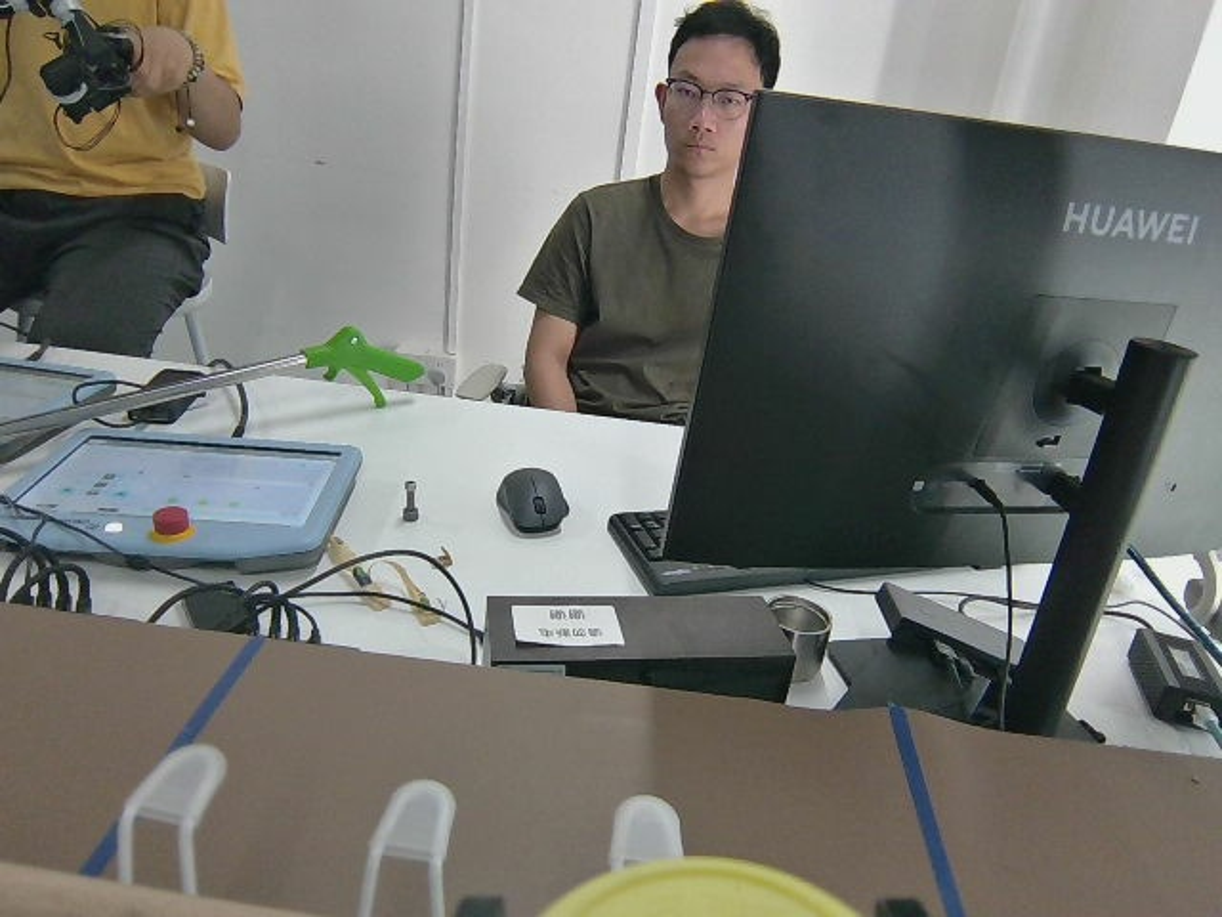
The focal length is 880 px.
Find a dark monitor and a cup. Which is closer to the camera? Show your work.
Dark monitor: pixel (927, 268), depth ≈ 54.8 cm
Cup: pixel (804, 619), depth ≈ 74.8 cm
Comparison: 54.8 < 74.8
Closer to the camera: dark monitor
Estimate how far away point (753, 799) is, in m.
0.476
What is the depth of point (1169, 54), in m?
1.540
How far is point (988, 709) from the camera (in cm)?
69.0
